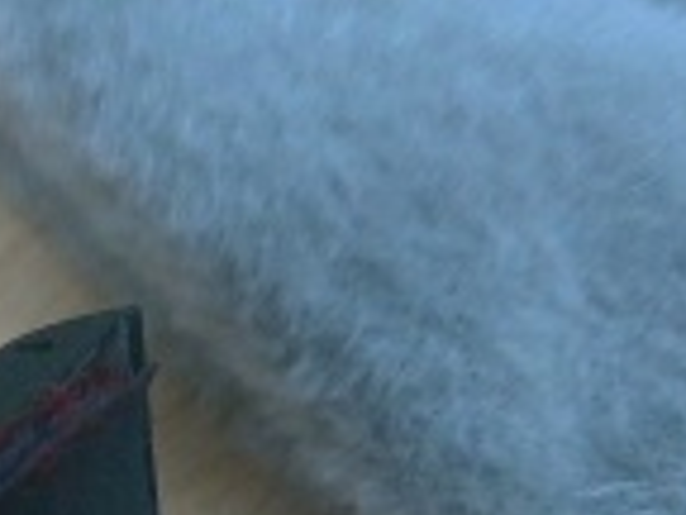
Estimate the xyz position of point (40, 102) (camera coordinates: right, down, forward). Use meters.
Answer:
(-0.036, -0.018, 0.131)

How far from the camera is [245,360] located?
112 millimetres

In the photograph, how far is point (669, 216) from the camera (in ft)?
0.32

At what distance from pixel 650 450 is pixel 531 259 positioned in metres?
0.03

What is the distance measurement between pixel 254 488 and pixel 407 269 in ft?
0.14

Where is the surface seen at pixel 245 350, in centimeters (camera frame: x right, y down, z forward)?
(-1.0, 1.0, 11.0)

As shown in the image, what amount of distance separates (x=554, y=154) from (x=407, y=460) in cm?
3.3

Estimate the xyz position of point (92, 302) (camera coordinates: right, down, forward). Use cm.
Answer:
(-3.4, 0.7, 14.9)

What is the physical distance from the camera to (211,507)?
0.13 m

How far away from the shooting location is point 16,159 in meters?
0.15

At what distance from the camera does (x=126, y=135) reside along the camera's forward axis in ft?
0.41

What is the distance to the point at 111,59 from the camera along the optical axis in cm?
13.5

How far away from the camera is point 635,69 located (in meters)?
0.10

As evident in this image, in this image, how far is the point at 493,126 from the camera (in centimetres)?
10.7

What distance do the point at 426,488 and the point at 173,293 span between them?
1.59 inches

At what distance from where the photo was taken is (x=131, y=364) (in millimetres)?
94
